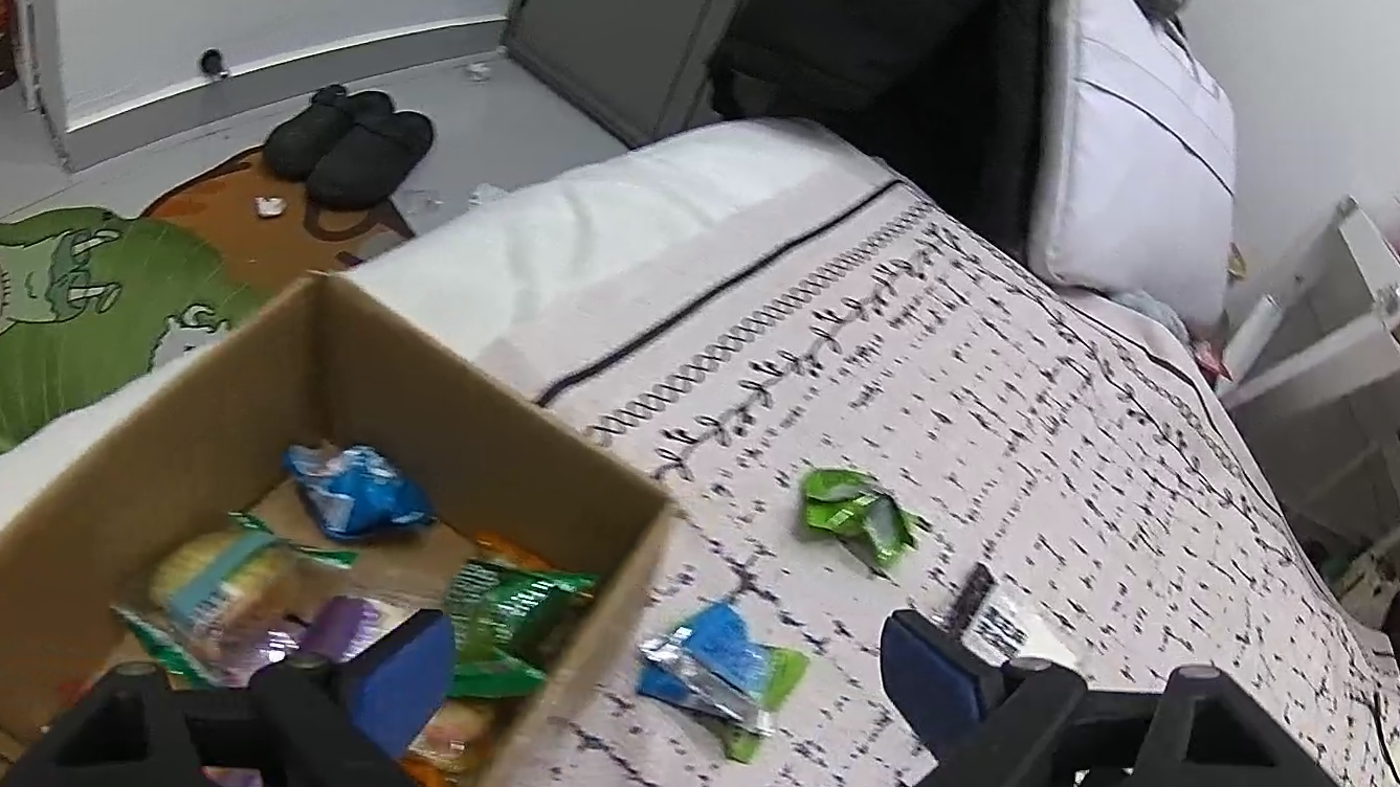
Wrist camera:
**Question:** The green cartoon rug at (50, 324) — depth (inches)? Just the number.
**Answer:** 28.9

**Question:** Distance between the cardboard box at (155, 461) and the blue-and-green packet at (720, 675) please
Use inches. Just the number.
**Answer:** 8.1

**Question:** Of the crumpled green wrapper at (851, 515) and the cardboard box at (155, 461), which lies nearer to the camera?
**Answer:** cardboard box

**Question:** Determine the physical width of the crumpled green wrapper at (851, 515). Use inches. Just the number.
**Answer:** 1.2

**Question:** How far is the blue-and-green packet at (720, 675) from me, looking through this camera (inches)? Just the number.
**Answer:** 10.6

